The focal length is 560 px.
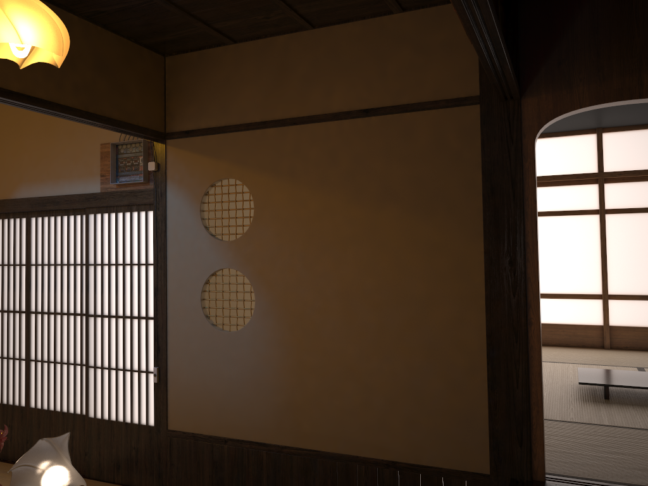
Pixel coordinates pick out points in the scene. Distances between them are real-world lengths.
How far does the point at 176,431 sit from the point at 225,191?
6.38ft

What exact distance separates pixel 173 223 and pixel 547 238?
866 centimetres

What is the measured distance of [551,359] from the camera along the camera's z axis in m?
6.02

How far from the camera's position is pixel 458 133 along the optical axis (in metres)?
3.12

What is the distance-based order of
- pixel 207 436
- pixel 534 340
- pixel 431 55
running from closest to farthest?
pixel 534 340, pixel 431 55, pixel 207 436

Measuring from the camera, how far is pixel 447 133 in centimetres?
315

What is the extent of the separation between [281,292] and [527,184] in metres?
1.59

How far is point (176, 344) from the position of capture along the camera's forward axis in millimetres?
3849

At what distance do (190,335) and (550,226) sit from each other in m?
8.70

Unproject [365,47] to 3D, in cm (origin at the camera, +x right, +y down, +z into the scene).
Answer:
(25, -108, 336)

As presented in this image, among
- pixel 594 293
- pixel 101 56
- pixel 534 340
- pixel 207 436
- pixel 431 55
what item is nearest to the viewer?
pixel 534 340

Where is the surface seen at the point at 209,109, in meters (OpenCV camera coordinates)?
(-0.78, -0.80, 3.80)

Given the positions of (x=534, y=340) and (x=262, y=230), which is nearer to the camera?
(x=534, y=340)

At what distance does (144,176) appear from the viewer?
3.94 metres

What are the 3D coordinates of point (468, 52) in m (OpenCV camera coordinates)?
(0.80, -0.97, 3.12)

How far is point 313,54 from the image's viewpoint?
11.5ft

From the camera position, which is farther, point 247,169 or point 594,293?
point 594,293

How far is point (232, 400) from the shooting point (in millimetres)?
3656

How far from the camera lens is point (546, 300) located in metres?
10.6

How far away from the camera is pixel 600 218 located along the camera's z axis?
6.58m

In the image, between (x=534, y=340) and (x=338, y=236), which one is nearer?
(x=534, y=340)

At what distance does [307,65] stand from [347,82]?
30 cm

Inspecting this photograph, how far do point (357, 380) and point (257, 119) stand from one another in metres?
1.75
